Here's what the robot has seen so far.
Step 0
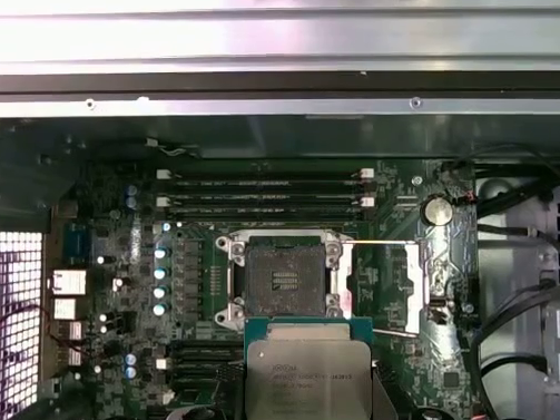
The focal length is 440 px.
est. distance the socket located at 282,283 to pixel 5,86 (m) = 0.210
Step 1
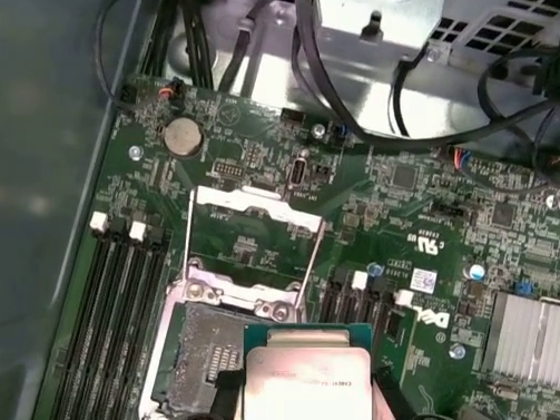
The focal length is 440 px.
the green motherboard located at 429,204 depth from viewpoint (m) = 0.243
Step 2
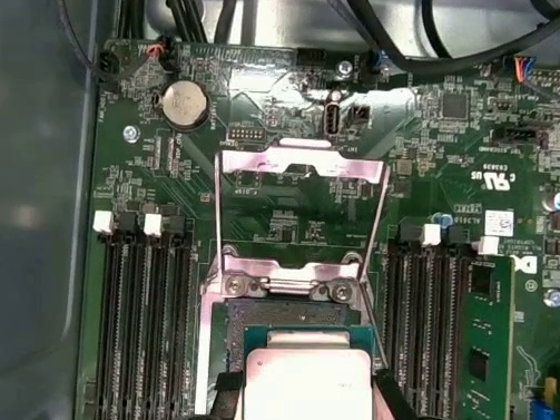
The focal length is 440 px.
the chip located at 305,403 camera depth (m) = 0.147
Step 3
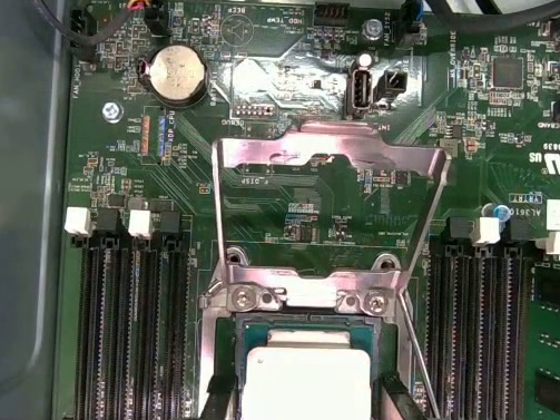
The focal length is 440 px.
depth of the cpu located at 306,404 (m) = 0.148
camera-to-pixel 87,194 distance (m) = 0.160
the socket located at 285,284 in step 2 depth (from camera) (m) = 0.192
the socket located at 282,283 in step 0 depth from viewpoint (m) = 0.324
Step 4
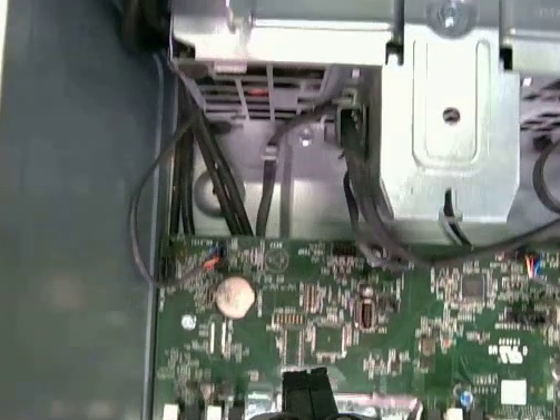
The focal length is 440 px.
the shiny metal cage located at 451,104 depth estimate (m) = 0.150
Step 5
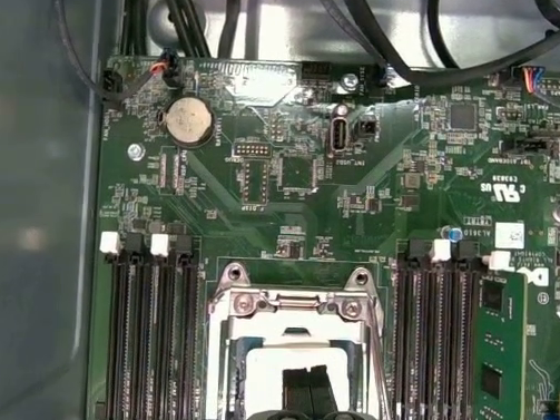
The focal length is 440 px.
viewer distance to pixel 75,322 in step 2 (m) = 0.191
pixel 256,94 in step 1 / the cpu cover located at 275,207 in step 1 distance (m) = 0.071
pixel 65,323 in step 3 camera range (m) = 0.157
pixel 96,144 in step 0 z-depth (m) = 0.285
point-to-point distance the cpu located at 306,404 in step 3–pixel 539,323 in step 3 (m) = 0.084
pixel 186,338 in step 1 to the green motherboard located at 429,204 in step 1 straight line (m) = 0.149
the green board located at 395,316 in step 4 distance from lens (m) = 0.228
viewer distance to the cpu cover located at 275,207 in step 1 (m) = 0.240
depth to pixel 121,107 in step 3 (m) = 0.161
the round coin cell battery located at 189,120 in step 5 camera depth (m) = 0.192
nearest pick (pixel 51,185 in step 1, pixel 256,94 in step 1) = pixel 51,185 in step 1
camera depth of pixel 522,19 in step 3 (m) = 0.158
